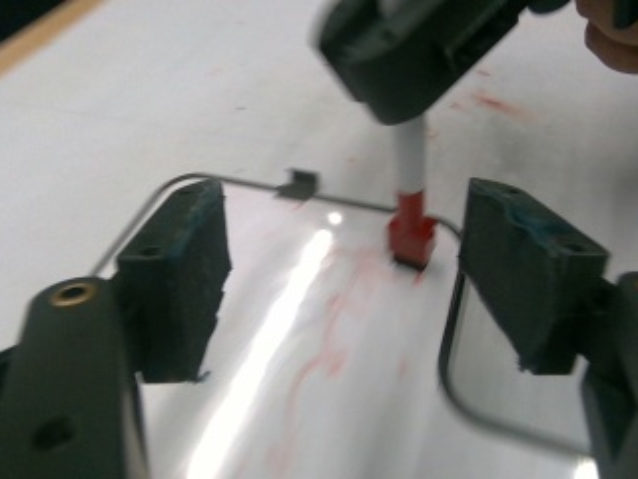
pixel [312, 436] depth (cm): 14.5
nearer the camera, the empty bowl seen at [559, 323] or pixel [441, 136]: empty bowl not visible
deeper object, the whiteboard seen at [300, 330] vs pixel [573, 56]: pixel [573, 56]
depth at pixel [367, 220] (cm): 20.0
